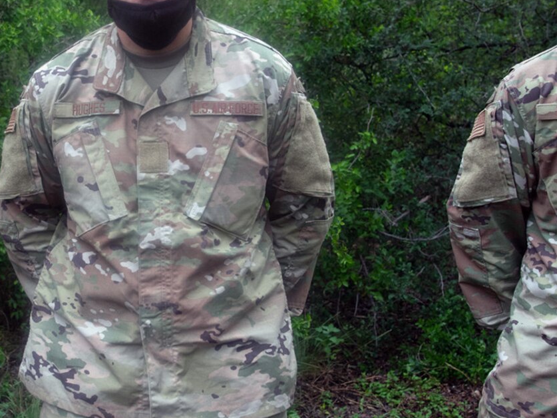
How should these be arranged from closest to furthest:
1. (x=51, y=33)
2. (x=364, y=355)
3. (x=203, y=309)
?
(x=203, y=309) → (x=51, y=33) → (x=364, y=355)

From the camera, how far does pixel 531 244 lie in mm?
2687

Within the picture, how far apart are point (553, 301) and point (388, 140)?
121 inches

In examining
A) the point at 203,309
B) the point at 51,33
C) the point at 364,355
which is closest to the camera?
the point at 203,309

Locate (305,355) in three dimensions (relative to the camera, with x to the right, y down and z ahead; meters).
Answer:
(0.16, 0.85, 5.42)

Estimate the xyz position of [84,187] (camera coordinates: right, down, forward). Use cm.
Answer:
(-53, -6, 251)

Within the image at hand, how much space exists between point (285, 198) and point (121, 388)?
75 cm

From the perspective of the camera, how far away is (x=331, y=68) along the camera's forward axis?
554 cm

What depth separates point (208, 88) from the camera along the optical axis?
2.55m

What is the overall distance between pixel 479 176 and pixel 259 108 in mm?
652

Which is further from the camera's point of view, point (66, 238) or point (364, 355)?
point (364, 355)

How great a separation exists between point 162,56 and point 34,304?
2.64 ft

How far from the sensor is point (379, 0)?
215 inches

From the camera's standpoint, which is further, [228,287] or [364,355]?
[364,355]

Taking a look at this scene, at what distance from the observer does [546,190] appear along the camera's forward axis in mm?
2625

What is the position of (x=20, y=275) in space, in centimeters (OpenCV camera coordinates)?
(-80, 21, 283)

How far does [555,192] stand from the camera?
260 cm

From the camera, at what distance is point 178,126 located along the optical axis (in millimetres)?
2530

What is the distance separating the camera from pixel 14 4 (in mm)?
4635

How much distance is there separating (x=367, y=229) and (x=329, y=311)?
61 centimetres

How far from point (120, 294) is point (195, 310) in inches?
8.2

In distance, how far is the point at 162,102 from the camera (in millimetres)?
2527
